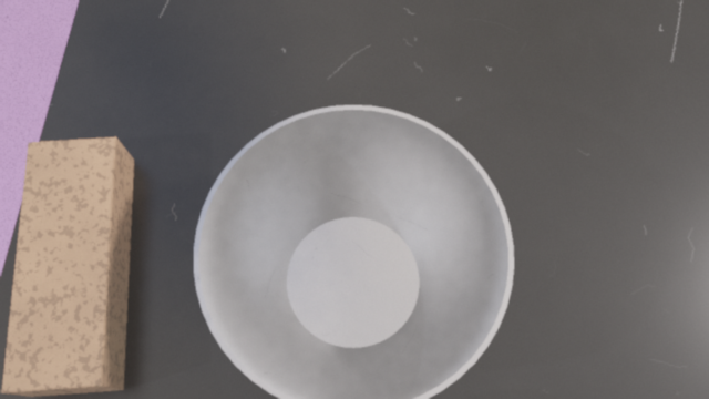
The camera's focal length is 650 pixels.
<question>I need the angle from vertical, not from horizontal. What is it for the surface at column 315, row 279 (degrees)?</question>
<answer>90°</answer>
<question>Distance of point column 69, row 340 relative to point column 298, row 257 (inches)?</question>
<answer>5.4 in</answer>
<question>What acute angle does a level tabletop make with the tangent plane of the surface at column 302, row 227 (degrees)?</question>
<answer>49°</answer>
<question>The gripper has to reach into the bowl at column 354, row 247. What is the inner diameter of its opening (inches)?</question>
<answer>6.1 in</answer>
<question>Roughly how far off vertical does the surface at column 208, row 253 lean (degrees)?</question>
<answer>12°</answer>
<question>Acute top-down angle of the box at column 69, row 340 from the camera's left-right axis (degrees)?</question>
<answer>86°</answer>
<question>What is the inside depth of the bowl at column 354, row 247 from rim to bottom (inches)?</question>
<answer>2.9 in</answer>
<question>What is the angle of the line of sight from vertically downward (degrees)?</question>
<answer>20°</answer>
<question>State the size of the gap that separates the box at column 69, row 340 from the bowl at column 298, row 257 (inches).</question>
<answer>2.5 in</answer>
